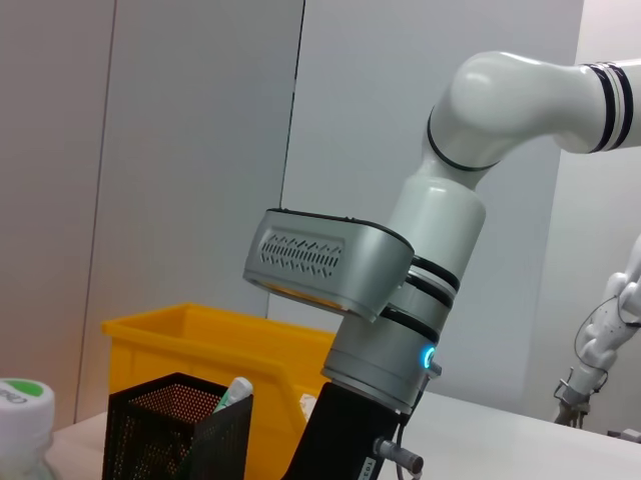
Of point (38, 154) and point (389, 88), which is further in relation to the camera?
point (389, 88)

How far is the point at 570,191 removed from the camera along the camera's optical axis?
7.935 feet

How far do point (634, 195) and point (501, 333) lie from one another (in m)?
1.79

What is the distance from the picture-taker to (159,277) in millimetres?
712

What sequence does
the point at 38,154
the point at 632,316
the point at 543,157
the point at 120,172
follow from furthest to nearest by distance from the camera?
the point at 632,316
the point at 543,157
the point at 120,172
the point at 38,154

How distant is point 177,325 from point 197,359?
5.68 inches

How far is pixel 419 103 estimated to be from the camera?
896 mm

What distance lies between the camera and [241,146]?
0.84 m

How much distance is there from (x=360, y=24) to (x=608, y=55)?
1.78m

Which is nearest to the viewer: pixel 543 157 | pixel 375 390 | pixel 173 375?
pixel 375 390

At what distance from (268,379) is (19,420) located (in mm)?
305

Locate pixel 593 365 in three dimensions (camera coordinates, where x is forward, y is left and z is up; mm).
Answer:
(1885, -855, -377)

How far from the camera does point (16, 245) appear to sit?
522 millimetres

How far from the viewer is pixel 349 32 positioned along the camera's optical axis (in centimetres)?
92.4

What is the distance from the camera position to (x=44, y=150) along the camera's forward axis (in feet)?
1.75

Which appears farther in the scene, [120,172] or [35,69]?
[120,172]

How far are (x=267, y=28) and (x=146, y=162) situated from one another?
1.018 feet

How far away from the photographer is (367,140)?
92.5cm

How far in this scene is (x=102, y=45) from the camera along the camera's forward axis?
0.58 m

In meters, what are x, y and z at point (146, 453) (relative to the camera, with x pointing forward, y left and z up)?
(0.397, 0.108, -0.136)

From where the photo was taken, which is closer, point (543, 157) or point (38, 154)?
point (38, 154)

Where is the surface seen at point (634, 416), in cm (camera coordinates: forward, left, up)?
(236.8, -123.3, -67.1)

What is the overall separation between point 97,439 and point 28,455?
412 mm
